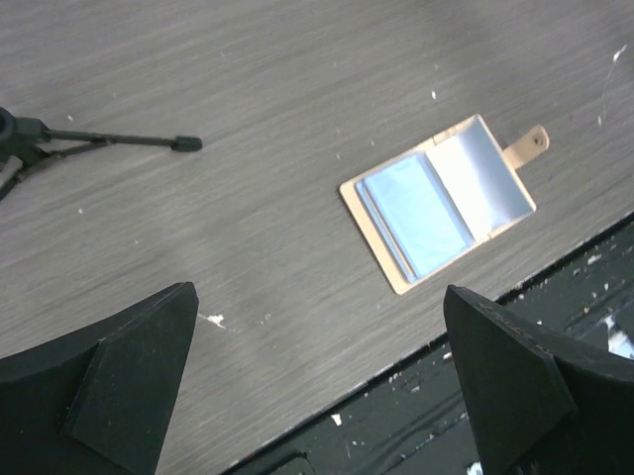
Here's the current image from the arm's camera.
<question>Point (540, 118) vs point (236, 103), which is nearer the lens?</question>
<answer>point (236, 103)</answer>
<question>Which sits in front relative to the camera, point (77, 136) or point (196, 142)?</question>
<answer>point (77, 136)</answer>
<question>What's the depth to point (132, 424)? In cm, please. Leave out the unit.</question>
<answer>10.1</answer>
<question>How distant is point (540, 118) from point (132, 424)? In cm, please. Leave out the unit.</question>
<answer>44.1</answer>
